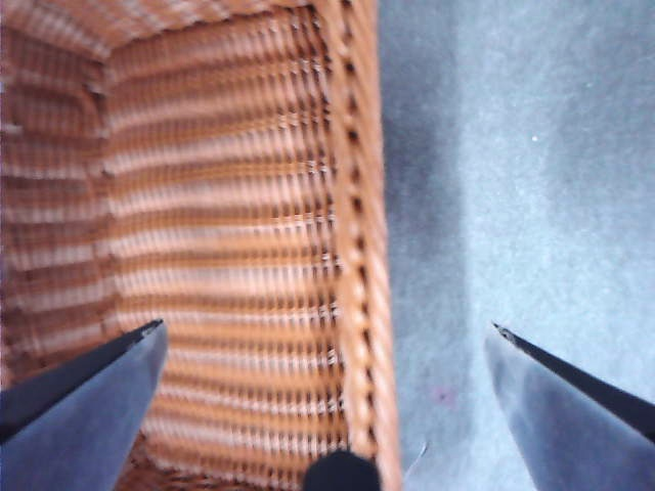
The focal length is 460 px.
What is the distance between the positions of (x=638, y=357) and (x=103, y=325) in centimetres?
24.9

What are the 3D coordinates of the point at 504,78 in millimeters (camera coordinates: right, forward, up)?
(67, 184, 66)

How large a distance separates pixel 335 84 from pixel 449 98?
6.5cm

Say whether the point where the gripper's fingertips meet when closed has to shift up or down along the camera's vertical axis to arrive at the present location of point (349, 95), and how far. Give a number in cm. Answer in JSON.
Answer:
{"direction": "up", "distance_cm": 7.3}

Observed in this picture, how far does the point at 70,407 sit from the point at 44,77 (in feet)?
0.606

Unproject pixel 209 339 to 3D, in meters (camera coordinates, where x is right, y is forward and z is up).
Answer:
(-0.065, 0.237, -0.049)

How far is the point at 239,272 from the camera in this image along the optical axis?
225 mm

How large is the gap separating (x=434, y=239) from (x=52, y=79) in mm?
189

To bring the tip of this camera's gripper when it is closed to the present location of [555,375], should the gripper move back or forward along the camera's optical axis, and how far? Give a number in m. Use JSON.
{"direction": "back", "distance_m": 0.034}

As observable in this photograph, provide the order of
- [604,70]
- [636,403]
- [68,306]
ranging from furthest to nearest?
[68,306]
[604,70]
[636,403]

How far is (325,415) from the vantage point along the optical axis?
22.3 cm

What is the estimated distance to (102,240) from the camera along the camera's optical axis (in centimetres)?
24.0

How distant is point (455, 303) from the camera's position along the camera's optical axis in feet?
0.669

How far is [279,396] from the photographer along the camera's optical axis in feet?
0.752

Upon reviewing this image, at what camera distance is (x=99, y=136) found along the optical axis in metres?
0.231

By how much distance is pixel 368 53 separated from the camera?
0.471ft

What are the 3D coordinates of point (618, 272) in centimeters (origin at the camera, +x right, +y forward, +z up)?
(11.1, 18.2, -1.1)

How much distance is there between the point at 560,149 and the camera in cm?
18.2

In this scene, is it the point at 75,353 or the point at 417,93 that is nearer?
the point at 417,93

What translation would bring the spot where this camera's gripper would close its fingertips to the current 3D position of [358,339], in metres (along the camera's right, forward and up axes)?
(0.008, 0.021, -0.006)

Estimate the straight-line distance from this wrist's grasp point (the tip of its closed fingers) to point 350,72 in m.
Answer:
0.081

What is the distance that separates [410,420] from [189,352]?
0.117m

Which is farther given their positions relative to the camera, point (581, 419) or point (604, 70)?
point (604, 70)

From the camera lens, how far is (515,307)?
0.196 metres

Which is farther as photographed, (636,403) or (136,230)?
(136,230)

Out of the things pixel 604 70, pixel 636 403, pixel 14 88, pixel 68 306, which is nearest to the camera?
pixel 636 403

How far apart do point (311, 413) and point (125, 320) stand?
0.367 feet
